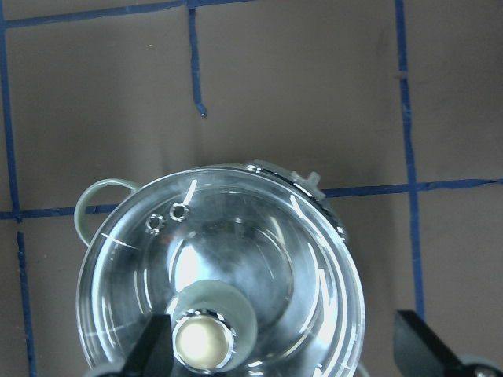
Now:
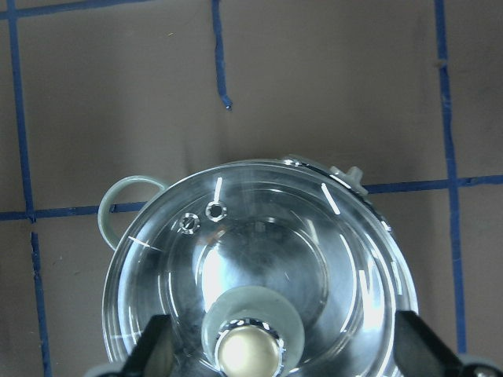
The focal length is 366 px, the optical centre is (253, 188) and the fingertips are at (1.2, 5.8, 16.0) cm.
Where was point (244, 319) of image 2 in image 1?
[200, 310]
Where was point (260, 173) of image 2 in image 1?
[222, 178]
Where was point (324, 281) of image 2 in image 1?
[289, 278]
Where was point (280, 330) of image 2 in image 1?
[233, 320]
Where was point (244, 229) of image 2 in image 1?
[214, 230]
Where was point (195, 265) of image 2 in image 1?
[169, 263]
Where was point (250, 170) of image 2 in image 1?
[212, 174]
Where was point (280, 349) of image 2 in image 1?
[231, 337]
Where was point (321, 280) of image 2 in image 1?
[287, 277]
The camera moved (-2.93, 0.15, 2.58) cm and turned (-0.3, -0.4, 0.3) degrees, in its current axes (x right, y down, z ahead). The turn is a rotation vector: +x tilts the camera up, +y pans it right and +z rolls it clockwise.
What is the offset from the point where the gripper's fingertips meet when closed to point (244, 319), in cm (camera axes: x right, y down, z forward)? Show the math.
In image 1: (200, 310)
Lens distortion: small
With the camera's turn undone = (200, 310) rotated by (0.3, 0.4, -0.3) degrees = (203, 308)
Shift in x = 203 - 244 = -41 px
Pixels from centre = 203 - 253 = -50 px
Depth = (focal length * move right - pixels from centre * move ahead) / shift = (366 * (-2.93) - (-50) * 2.58) / (-41) = (-1072.38 - (-129)) / (-41) = -943.38 / (-41) = 23.0 cm
Right of the camera = (x - centre x) * depth / focal length = (244 - 253) * 23.0 / 366 = -0.6 cm
Down from the camera = (y - centre y) * depth / focal length = (319 - 188) * 23.0 / 366 = 8.2 cm
Offset = (right, down, depth) - fingertips = (-0.6, 8.2, 23.0) - (1.2, 5.8, 16.0) = (-1.8, 2.4, 7.0) cm
Would closing now pinch that exact spot? no
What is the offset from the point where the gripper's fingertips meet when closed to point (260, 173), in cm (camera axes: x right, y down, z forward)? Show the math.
In image 1: (222, 178)
Lens distortion: small
With the camera's turn undone = (222, 178) rotated by (0.3, 0.4, -0.3) degrees = (225, 176)
Shift in x = 225 - 260 = -35 px
Pixels from centre = 225 - 253 = -28 px
Depth = (focal length * move right - pixels from centre * move ahead) / shift = (366 * (-2.93) - (-28) * 2.58) / (-35) = (-1072.38 - (-72.24)) / (-35) = -1000.14 / (-35) = 28.6 cm
Right of the camera = (x - centre x) * depth / focal length = (260 - 253) * 28.6 / 366 = 0.5 cm
Down from the camera = (y - centre y) * depth / focal length = (173 - 188) * 28.6 / 366 = -1.2 cm
Offset = (right, down, depth) - fingertips = (0.5, -1.2, 28.6) - (1.2, 5.8, 16.0) = (-0.7, -7.0, 12.6) cm
Would closing now pinch that exact spot? no
